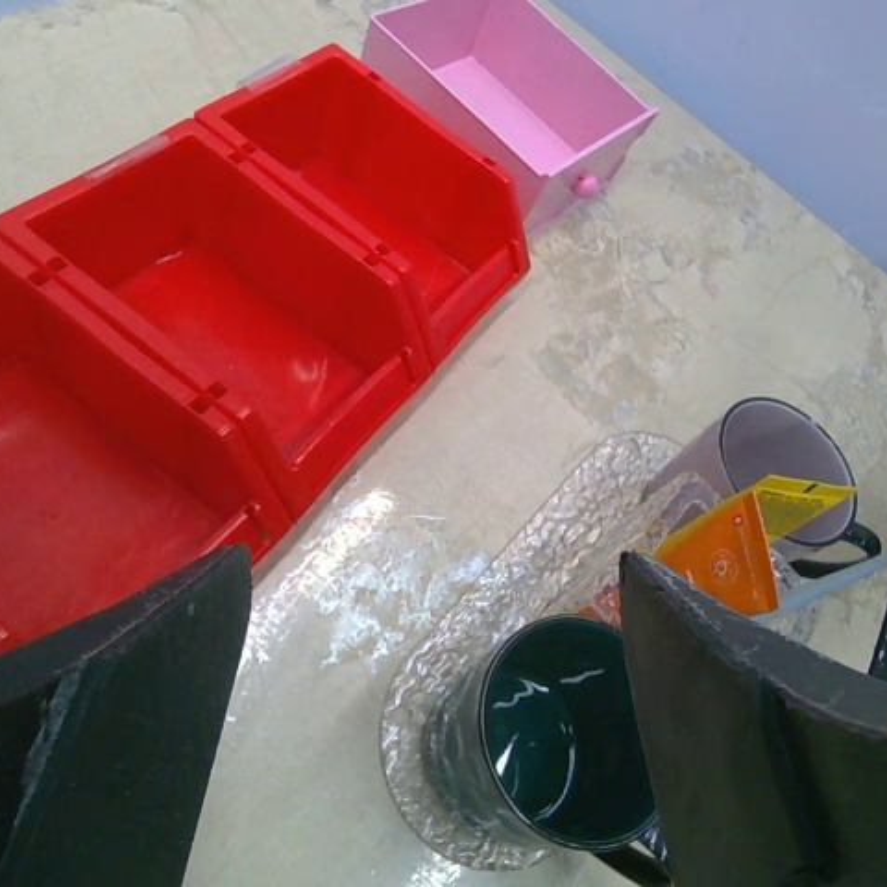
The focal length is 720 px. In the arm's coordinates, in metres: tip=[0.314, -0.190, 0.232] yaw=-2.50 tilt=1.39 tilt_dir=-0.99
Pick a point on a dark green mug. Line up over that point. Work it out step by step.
Dark green mug: pixel (536, 756)
Going straight down, the gripper lands at: (305, 737)
Error right in the picture: about 0.110 m
Error up in the picture: about -0.005 m
Picture right, in the arm's axes = (cos(yaw), sin(yaw)) = (cos(-2.50), sin(-2.50)) = (-0.801, -0.598)
Picture up, in the arm's axes = (-sin(yaw), cos(yaw)) = (0.598, -0.801)
Move = error right * picture right + error up * picture up = 0.110 * (-0.801, -0.598) + (-0.005) * (0.598, -0.801) = (-0.091, -0.062) m
Target = tip + move = (0.314, -0.190) + (-0.091, -0.062) = (0.223, -0.252) m
Length of the move = sqrt((-0.091)^2 + (-0.062)^2) = 0.110 m
Lined up before moving (within 0.02 m)? 0.110 >= 0.02, so no
